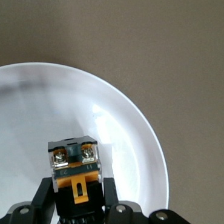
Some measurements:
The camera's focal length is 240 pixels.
Compute the depth of the spot at pixel 42,191 in camera coordinates.
A) 138 millimeters
B) 200 millimeters
A

What's the z-distance of the switch seen at 75,167 from the camera?
A) 135 millimeters
B) 296 millimeters
C) 200 millimeters
A

From the camera, how far is the spot at pixel 18,210?
A) 925 millimeters
B) 231 millimeters
C) 462 millimeters
D) 115 millimeters
D

For this image, determine the depth of the spot at pixel 27,94.
A) 229 millimeters
B) 82 millimeters
C) 115 millimeters
D) 162 millimeters
D

What's the spatial distance between the spot at pixel 196,34 and the switch seen at 75,167?
A) 75 millimeters
B) 141 millimeters
C) 263 millimeters
B

Tell me the distance from the viewpoint to the spot at pixel 196,34.
A) 70 millimeters
B) 313 millimeters
C) 190 millimeters
D) 116 millimeters
C

